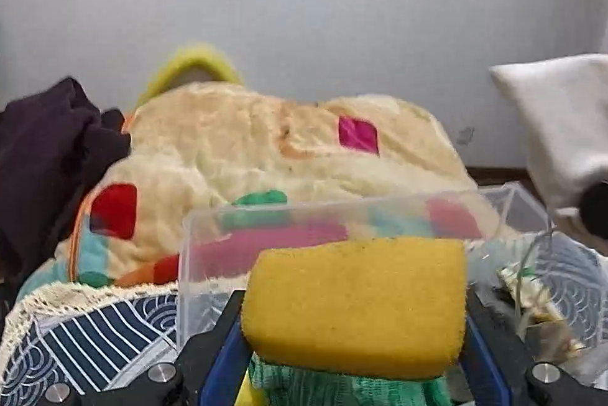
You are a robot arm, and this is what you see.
- Compare the yellow sponge at (x=367, y=308) with the dark purple garment at (x=29, y=162): which one is closer to the camera?
= yellow sponge
- The yellow sponge at (x=367, y=308) — how wide is it in reality? Answer in inches. Digits only.
= 1.5
- How far is the yellow sponge at (x=367, y=308) to the dark purple garment at (x=29, y=162)? Answer in inches. Digits only.
= 22.8
